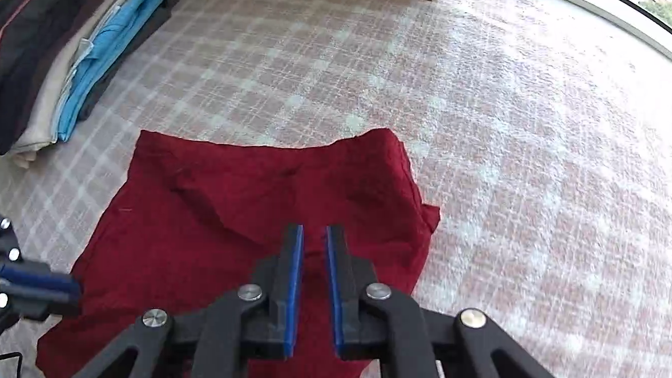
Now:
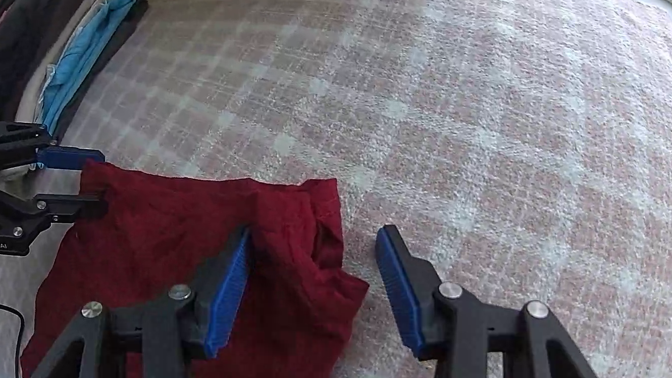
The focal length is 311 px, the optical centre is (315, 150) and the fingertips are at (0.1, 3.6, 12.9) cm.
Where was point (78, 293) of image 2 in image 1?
[129, 256]
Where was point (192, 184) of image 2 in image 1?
[270, 151]
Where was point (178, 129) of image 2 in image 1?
[246, 107]
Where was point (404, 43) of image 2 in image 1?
[438, 56]
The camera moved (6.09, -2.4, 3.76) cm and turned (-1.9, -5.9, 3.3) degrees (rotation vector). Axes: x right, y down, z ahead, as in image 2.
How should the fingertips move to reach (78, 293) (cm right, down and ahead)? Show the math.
Same point in image 1: (129, 256)
Lens distortion: too large to triangulate
Depth: about 14.7 cm
Right of the camera: about -16.0 cm
Down from the camera: about 9.7 cm
Offset = (right, down, depth) - fingertips = (-16.0, 9.7, 14.7) - (0.1, 3.6, 12.9) = (-16.1, 6.1, 1.8) cm
Would closing now pinch that exact spot? no
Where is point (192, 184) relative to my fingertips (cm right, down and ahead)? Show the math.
Same point in image 1: (270, 151)
Lens distortion: too large to triangulate
Depth: about 16.2 cm
Right of the camera: about -6.8 cm
Down from the camera: about 1.8 cm
Offset = (right, down, depth) - fingertips = (-6.8, 1.8, 16.2) - (0.1, 3.6, 12.9) = (-6.9, -1.8, 3.3) cm
Would closing now pinch that exact spot? no
